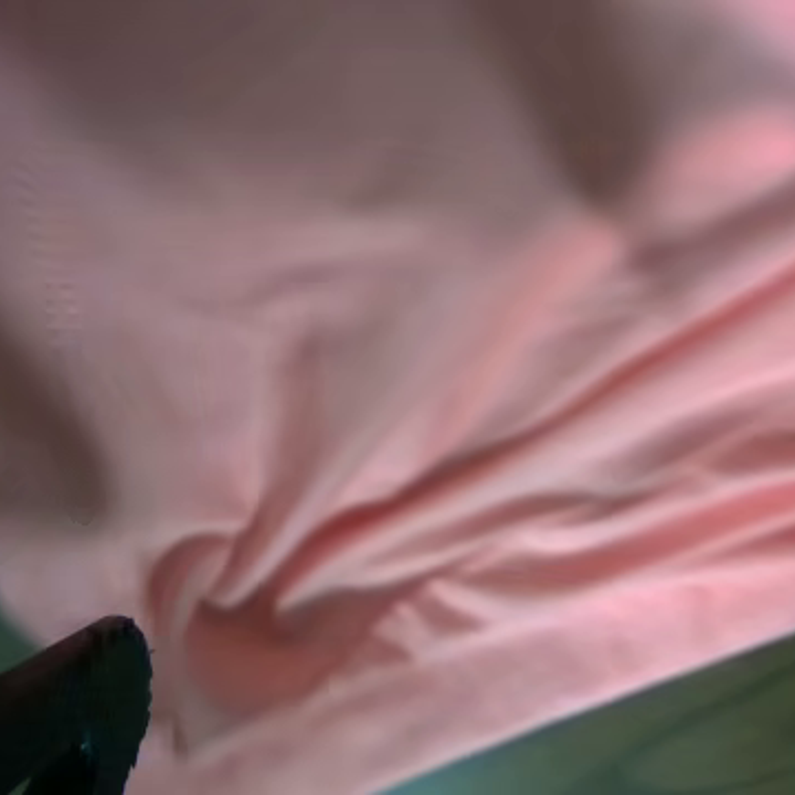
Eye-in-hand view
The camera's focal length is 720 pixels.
(1) gap between jaw tips and the pink fabric @ (522,343)?
Solution: About 67 millimetres.
